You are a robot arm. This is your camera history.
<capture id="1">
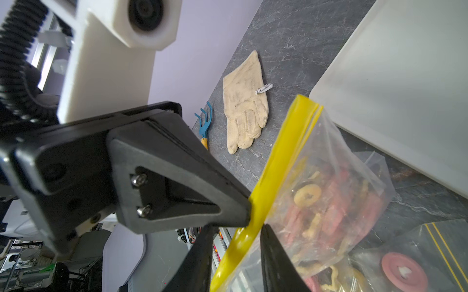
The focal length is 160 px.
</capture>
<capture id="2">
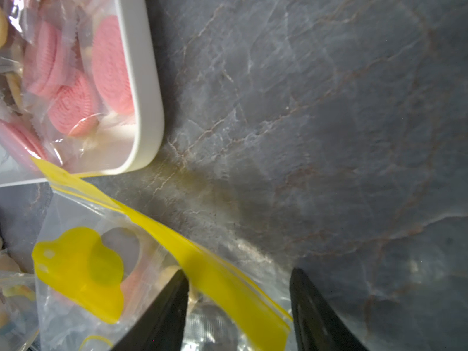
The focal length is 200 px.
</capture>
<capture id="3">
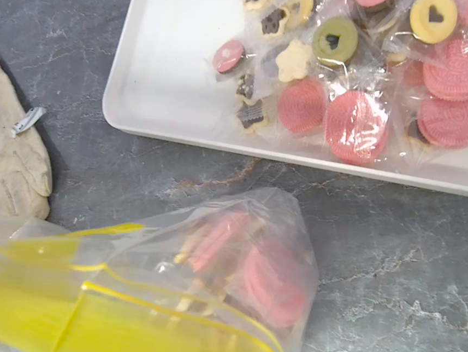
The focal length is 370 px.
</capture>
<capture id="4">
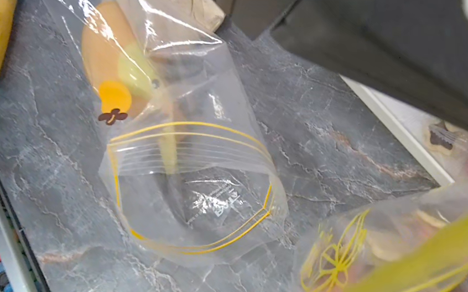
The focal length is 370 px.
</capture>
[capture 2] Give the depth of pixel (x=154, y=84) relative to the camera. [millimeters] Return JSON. {"result_mm": 99}
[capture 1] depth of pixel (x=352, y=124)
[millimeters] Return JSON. {"result_mm": 241}
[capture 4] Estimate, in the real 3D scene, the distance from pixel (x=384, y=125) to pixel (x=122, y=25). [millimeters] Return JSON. {"result_mm": 223}
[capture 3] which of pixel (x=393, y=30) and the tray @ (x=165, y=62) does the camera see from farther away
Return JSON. {"result": "tray @ (x=165, y=62)"}
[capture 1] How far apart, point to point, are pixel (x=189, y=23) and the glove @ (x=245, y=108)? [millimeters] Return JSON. {"result_mm": 310}
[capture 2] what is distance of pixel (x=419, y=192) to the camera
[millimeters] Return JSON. {"result_mm": 71}
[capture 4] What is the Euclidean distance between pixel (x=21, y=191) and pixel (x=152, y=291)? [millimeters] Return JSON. {"result_mm": 141}
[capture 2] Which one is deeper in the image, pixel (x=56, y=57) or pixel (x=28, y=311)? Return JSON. {"result": "pixel (x=28, y=311)"}
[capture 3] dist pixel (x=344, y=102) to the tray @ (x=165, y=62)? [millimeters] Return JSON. {"result_mm": 195}
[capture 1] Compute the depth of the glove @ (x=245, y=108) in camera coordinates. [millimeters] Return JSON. {"result_mm": 403}
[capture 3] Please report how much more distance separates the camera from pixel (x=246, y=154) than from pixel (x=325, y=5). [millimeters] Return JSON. {"result_mm": 50}
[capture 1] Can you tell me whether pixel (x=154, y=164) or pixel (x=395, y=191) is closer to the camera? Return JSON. {"result": "pixel (x=154, y=164)"}
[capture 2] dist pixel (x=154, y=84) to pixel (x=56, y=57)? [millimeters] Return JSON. {"result_mm": 79}
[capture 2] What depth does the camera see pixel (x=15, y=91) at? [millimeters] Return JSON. {"result_mm": 145}
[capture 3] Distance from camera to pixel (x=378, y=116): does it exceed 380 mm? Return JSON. {"result": false}
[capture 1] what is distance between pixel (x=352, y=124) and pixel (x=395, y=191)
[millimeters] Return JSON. {"result_mm": 93}
